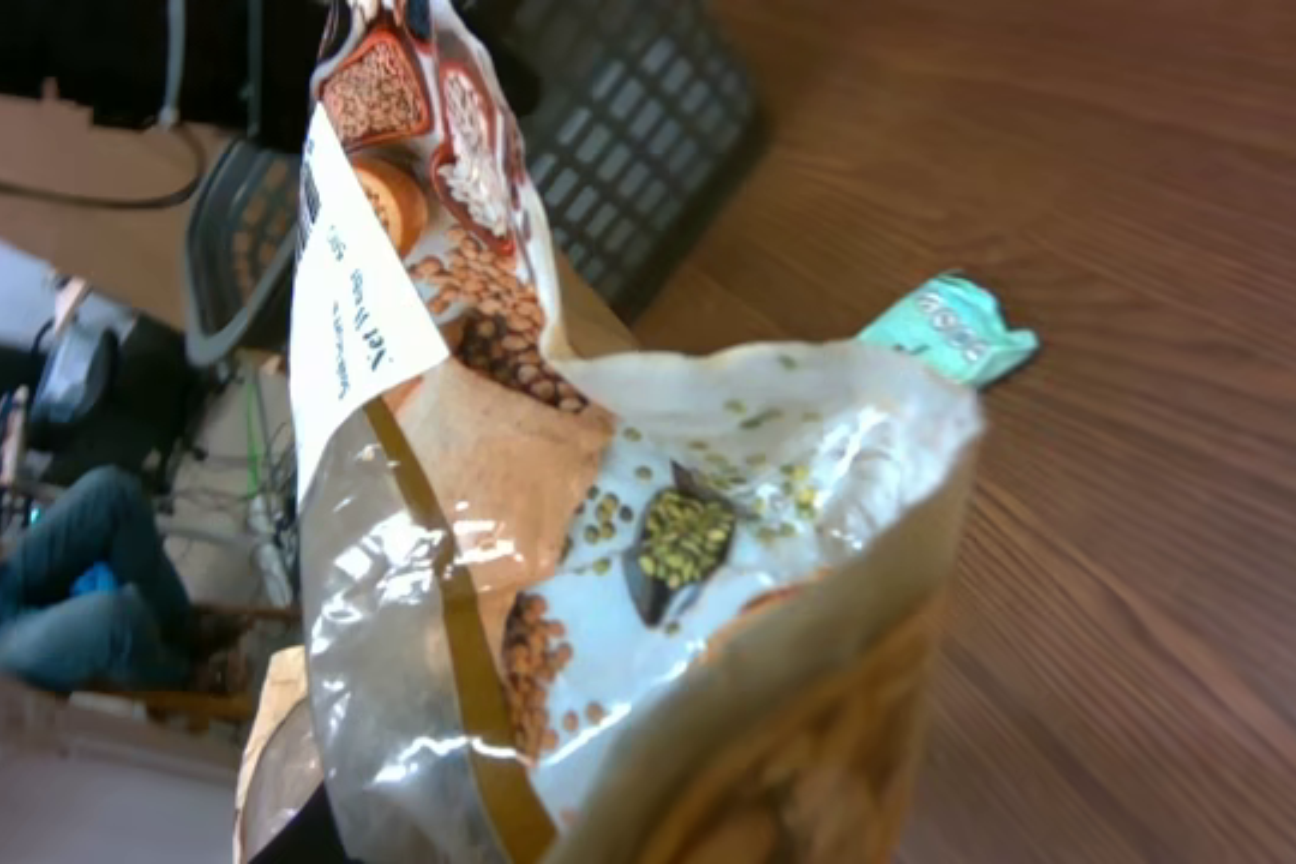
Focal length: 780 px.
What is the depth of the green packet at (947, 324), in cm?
42.6
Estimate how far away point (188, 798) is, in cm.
35.4
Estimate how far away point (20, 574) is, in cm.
179.0
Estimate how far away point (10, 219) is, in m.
0.671
